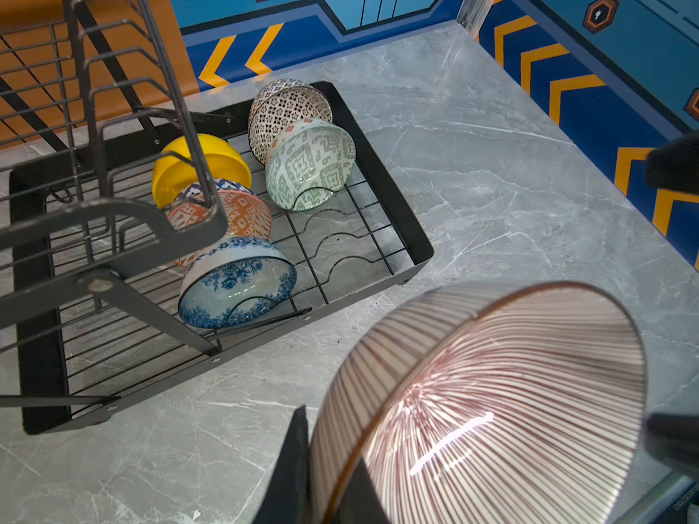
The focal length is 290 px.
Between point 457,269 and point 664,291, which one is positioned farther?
point 664,291

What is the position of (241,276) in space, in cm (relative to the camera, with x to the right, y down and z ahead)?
(-12.9, 1.5, 33.5)

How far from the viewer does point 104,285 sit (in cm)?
10.9

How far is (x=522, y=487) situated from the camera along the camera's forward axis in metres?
0.125

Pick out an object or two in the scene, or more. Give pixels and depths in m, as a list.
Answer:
- low tray (383, 171): 0.372 m
- yellow bowl (219, 156): 0.304 m

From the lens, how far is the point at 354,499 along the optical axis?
0.200ft

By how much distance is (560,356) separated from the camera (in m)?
0.119

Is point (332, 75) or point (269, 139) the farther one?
point (332, 75)

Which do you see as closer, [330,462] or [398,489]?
[330,462]

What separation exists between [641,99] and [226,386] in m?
0.719

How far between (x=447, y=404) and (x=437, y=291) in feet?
0.220

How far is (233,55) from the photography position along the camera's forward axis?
47.2 cm

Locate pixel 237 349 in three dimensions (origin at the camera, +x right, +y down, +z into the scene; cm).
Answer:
(-11.4, 8.2, 28.4)

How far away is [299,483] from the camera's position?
0.062 m

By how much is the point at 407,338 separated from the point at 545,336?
7.0 cm

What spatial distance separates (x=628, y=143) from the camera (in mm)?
539

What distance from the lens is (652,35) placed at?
46.6 centimetres

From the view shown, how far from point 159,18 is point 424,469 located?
21.87 inches
